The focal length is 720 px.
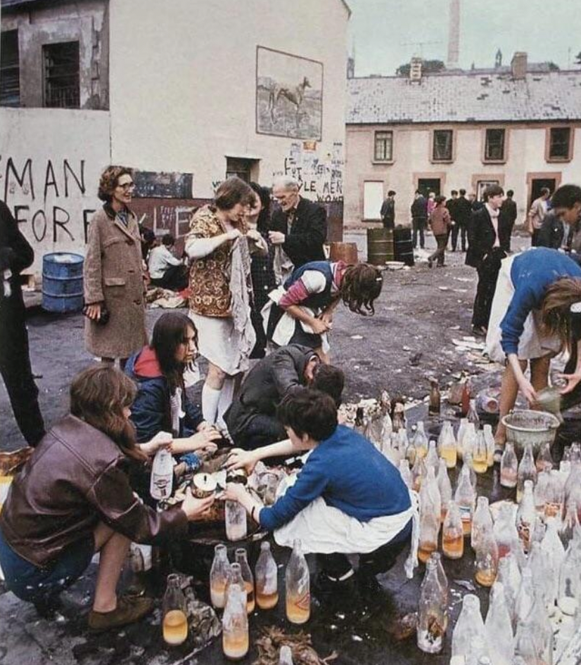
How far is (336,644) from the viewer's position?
2600mm

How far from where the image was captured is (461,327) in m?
8.53

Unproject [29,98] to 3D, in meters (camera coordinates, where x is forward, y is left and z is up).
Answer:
(8.57, 3.09, 2.77)

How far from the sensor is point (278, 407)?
2848 mm

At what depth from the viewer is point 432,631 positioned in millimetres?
2568

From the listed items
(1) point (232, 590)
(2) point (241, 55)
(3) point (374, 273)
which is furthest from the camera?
(2) point (241, 55)

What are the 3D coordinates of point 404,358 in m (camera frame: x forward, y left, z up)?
(6.95, -1.10, -0.25)

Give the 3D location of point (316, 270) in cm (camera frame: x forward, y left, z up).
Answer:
(423, -15, 36)

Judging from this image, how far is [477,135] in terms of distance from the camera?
2852 cm

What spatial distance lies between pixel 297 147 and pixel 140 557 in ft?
36.1

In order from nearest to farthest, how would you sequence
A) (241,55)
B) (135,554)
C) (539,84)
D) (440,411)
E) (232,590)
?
1. (232,590)
2. (135,554)
3. (440,411)
4. (241,55)
5. (539,84)

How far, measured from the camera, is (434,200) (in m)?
17.2

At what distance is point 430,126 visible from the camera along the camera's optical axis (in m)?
28.9

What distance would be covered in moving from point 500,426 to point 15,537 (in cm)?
295

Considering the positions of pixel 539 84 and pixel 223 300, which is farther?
pixel 539 84

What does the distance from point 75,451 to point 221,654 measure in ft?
2.95

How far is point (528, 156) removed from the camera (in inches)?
1114

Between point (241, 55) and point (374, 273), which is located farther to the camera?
point (241, 55)

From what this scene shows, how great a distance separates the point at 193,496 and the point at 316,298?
170 centimetres

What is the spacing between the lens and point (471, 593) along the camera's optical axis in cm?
295

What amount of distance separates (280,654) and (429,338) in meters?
5.85

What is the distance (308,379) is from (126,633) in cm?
149

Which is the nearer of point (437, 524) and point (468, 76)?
point (437, 524)
